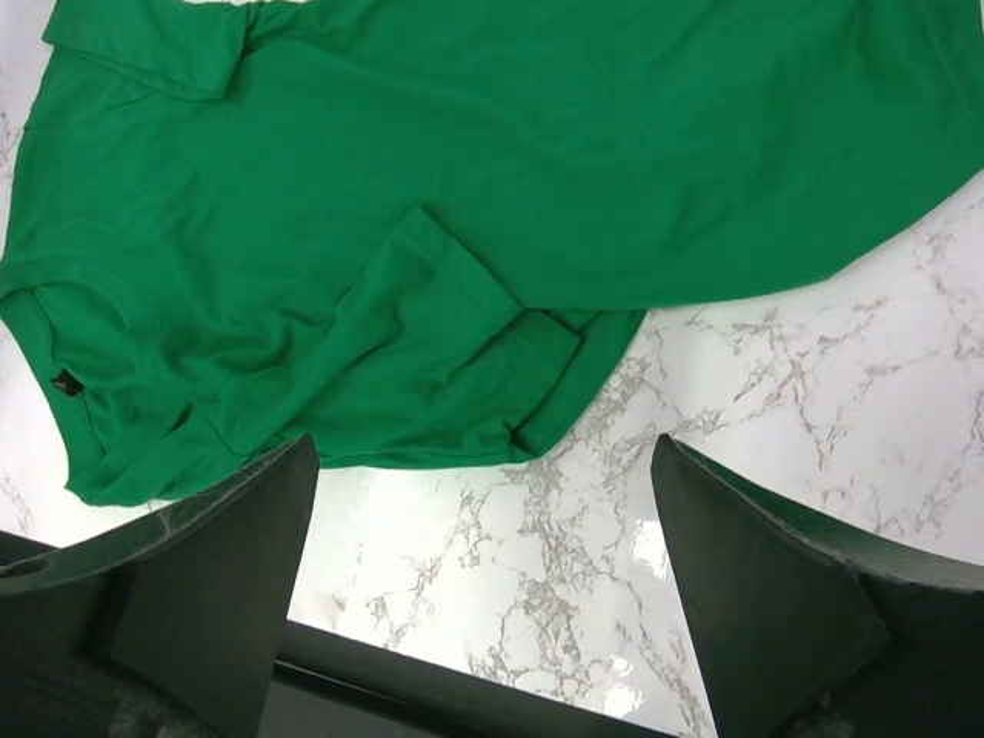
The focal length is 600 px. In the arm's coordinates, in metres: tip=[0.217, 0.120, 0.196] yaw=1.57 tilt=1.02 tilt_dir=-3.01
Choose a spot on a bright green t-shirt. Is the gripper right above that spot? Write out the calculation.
Bright green t-shirt: pixel (385, 229)
Where the gripper would land: (554, 453)
Offset right in the image ~ -0.097 m
Offset up in the image ~ 0.131 m
Image right, in the arm's axes = (cos(yaw), sin(yaw)) = (cos(1.57), sin(1.57)) = (0.001, 1.000)
Image up, in the arm's axes = (-sin(yaw), cos(yaw)) = (-1.000, 0.001)
Move = offset right * image right + offset up * image up = -0.097 * (0.001, 1.000) + 0.131 * (-1.000, 0.001) = (-0.131, -0.097) m
New position = tip + move = (0.217, 0.120) + (-0.131, -0.097) = (0.086, 0.023) m
Length of the move = sqrt((-0.131)**2 + (-0.097)**2) = 0.163 m
Lined up (within 0.02 m)? 0.163 >= 0.02, so no
